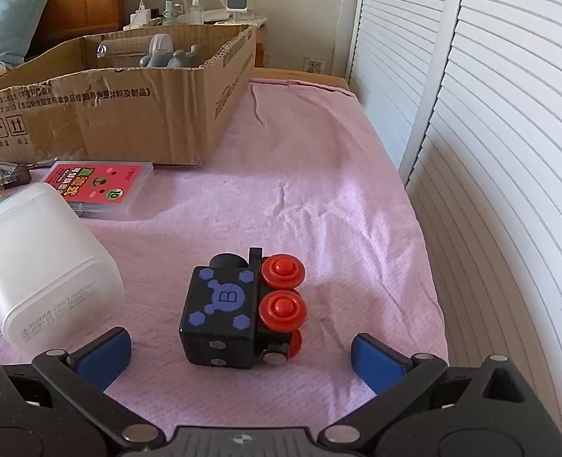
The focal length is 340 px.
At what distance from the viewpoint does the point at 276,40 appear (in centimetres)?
119.6

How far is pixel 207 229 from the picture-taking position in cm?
20.1

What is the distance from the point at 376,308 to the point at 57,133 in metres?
0.252

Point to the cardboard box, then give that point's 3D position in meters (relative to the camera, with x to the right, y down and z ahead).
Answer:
[107,123], at (-0.121, -0.077, 0.212)

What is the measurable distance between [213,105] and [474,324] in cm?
40.7

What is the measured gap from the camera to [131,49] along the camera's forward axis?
36.2cm

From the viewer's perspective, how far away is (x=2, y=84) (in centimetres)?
24.7

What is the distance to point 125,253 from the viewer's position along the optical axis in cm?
18.0

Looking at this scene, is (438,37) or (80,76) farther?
(438,37)

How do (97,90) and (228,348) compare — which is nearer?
(228,348)

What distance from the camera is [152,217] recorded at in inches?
8.05

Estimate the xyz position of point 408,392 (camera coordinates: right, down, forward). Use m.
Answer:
(0.031, 0.038, 0.070)

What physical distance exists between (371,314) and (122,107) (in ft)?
0.660

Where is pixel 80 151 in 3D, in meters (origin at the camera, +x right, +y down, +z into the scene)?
(-0.153, -0.063, 0.227)

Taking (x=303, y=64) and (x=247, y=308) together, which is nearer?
(x=247, y=308)

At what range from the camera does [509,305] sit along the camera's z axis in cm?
32.9

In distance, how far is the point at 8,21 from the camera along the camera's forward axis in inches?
26.67

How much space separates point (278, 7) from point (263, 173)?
1171mm
